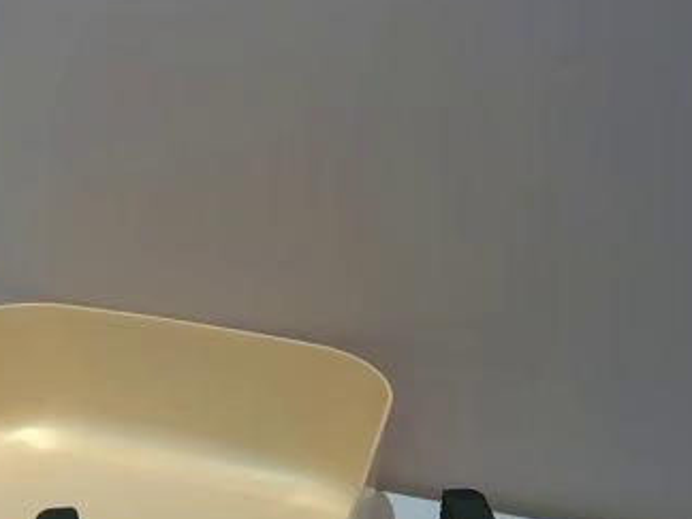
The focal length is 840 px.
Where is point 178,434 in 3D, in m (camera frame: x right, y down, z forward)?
(-0.094, 0.098, 0.458)

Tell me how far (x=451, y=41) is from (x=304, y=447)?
21.3cm

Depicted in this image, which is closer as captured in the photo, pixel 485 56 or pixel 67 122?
pixel 485 56

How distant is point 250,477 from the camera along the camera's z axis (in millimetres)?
441

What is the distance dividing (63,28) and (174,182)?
91 mm

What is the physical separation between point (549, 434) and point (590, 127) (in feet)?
0.51

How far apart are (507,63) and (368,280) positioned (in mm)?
119

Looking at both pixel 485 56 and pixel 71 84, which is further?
pixel 71 84

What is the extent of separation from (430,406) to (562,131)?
6.01 inches

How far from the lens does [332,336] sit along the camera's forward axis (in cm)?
43.9

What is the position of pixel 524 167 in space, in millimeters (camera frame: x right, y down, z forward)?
(77, -40, 389)

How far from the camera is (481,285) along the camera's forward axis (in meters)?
0.41

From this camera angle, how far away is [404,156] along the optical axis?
397 millimetres

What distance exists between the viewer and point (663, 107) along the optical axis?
370mm

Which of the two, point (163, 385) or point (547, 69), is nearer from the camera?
point (547, 69)

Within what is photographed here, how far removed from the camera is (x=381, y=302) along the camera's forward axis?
426 mm

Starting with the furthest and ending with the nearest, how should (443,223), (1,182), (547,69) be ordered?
(1,182) > (443,223) > (547,69)

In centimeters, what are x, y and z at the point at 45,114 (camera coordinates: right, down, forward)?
(-15.4, -7.5, 42.5)

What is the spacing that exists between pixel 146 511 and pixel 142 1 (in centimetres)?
24.9

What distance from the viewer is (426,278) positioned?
1.368ft

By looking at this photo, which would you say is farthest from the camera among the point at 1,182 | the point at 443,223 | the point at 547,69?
the point at 1,182

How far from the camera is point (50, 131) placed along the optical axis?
1.405 feet

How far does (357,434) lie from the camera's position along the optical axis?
1.404 ft
